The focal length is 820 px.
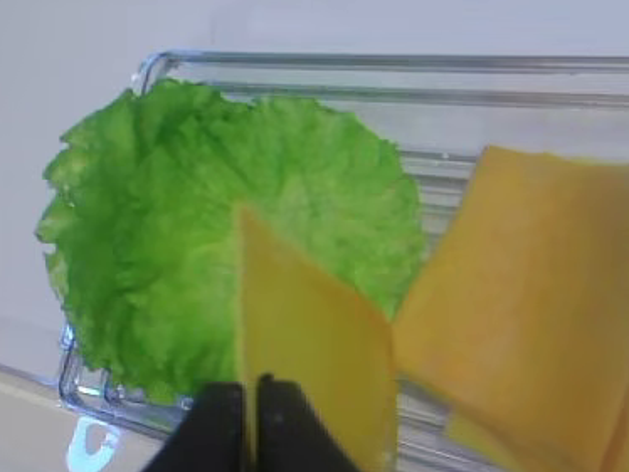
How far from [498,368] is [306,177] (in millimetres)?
102

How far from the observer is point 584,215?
24.4 cm

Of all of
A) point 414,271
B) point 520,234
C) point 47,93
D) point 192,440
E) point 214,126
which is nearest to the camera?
point 192,440

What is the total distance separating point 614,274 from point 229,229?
14.0 cm

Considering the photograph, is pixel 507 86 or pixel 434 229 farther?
pixel 434 229

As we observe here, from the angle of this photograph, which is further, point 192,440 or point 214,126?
point 214,126

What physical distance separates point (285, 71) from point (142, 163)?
0.060 m

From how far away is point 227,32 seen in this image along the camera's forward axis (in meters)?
0.388

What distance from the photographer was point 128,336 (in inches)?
11.26

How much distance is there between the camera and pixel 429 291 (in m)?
0.272

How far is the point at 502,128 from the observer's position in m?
0.285

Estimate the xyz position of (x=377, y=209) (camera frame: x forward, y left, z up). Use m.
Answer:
(0.293, -0.022, 0.009)

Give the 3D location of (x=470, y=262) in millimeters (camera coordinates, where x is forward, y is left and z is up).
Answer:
(268, -50, -9)

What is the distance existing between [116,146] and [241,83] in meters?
0.053

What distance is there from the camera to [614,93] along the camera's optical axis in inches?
9.99

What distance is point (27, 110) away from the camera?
1.435 ft

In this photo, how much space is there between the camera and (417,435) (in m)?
0.278

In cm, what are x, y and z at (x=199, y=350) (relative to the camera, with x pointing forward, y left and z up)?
(29.2, 4.2, -4.1)

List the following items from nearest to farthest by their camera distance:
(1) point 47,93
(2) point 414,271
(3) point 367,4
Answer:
(2) point 414,271 < (3) point 367,4 < (1) point 47,93

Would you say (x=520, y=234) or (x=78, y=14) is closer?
(x=520, y=234)

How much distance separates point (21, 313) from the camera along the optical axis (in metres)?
0.400

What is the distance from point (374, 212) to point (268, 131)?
5.2 cm

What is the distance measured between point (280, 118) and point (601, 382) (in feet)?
0.499
